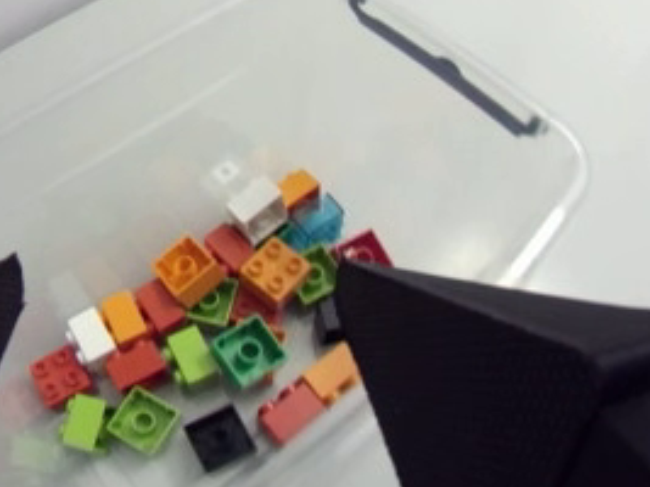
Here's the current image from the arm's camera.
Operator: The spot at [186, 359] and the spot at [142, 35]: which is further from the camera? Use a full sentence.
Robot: Of the spot at [186, 359] and the spot at [142, 35], the one with the larger depth is the spot at [142, 35].
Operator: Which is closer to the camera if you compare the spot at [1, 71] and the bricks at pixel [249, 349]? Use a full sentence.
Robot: Out of the spot at [1, 71] and the bricks at pixel [249, 349], closest to the camera is the bricks at pixel [249, 349].
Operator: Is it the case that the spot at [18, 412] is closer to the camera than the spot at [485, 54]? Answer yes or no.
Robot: Yes.
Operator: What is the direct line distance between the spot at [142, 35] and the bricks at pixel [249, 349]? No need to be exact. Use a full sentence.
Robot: The 3D distance between the spot at [142, 35] and the bricks at pixel [249, 349] comes to 33 cm.
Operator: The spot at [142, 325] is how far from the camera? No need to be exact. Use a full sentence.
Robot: The depth of the spot at [142, 325] is 31 cm.
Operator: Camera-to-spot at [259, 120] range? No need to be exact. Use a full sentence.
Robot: The spot at [259, 120] appears at a camera distance of 32 cm.
